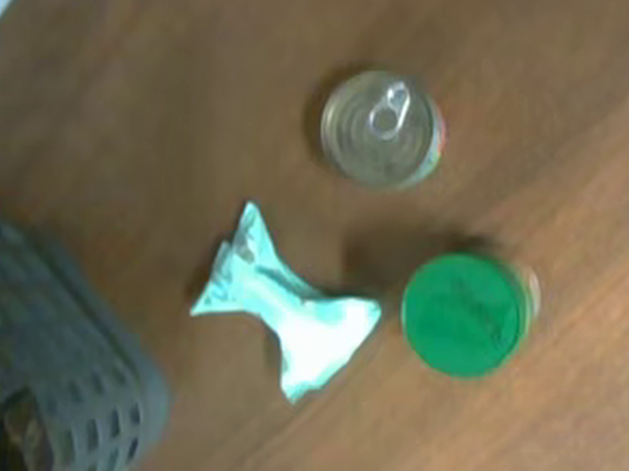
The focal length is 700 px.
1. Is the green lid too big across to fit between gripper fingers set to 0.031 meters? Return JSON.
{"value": true}
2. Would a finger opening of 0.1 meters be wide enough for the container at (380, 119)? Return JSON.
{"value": true}
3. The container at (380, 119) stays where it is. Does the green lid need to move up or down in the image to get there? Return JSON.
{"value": "up"}
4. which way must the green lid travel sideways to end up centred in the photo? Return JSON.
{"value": "left"}
